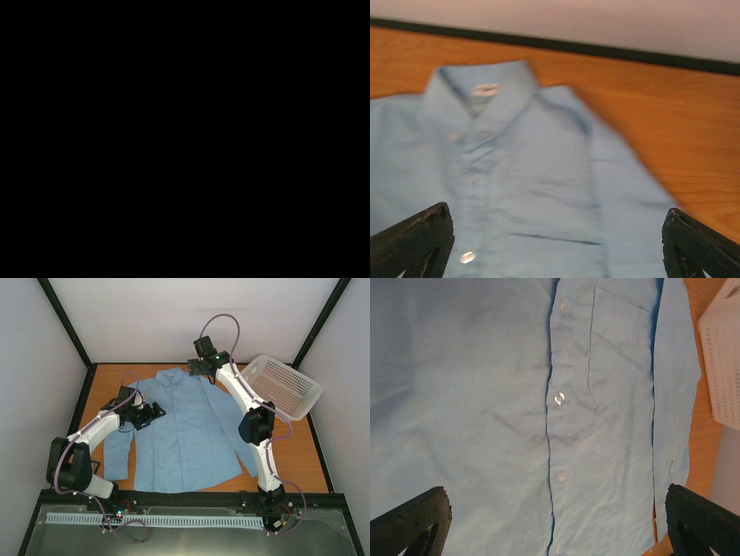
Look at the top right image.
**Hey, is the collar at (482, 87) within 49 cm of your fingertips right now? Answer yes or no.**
Yes.

